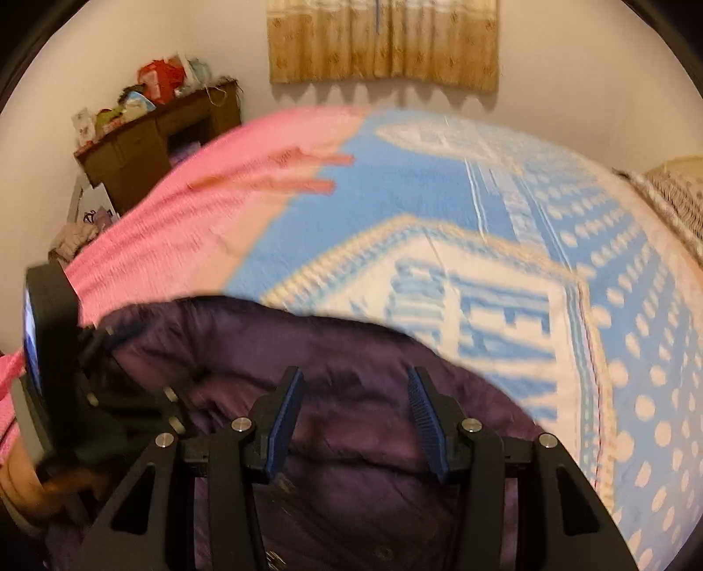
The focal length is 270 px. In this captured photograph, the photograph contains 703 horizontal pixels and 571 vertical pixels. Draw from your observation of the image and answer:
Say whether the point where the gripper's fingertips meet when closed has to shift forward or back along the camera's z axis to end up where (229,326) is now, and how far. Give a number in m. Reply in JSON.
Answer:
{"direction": "forward", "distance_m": 0.051}

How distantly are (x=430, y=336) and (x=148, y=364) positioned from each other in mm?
210

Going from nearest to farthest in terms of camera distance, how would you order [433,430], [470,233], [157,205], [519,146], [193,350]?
1. [433,430]
2. [193,350]
3. [470,233]
4. [157,205]
5. [519,146]

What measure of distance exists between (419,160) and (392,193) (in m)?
0.153

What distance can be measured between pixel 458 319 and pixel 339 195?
22.8cm

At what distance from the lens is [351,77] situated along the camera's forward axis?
124.1 centimetres

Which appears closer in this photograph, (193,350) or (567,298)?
(193,350)

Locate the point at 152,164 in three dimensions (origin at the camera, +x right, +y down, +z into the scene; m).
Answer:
(-1.085, -0.764, 1.020)

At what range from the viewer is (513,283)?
0.763ft

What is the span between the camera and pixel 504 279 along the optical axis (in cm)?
23.6

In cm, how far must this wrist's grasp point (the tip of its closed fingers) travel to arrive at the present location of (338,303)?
10.2

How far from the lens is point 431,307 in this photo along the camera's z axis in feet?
0.710

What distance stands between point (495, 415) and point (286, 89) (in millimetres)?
2083

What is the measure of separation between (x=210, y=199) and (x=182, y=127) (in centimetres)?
144.5

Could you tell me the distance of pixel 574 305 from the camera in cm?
21.3

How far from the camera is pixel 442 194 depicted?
341 mm

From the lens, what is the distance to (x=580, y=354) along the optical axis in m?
0.178

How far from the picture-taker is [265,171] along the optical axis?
0.406 meters

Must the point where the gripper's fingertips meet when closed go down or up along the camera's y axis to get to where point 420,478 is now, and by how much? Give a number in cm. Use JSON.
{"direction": "down", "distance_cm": 4.7}

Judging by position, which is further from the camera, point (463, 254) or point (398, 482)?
point (463, 254)

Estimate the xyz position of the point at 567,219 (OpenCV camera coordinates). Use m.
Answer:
(0.347, -0.139, 0.323)

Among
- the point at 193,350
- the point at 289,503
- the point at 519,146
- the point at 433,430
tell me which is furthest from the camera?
the point at 519,146

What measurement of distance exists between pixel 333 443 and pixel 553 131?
2.026 meters

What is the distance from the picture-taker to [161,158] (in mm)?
1064

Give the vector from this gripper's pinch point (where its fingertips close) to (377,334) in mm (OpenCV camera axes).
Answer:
(14, -18, 44)

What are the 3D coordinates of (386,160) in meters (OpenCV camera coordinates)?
(0.058, -0.251, 0.422)

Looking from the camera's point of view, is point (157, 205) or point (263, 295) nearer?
point (263, 295)
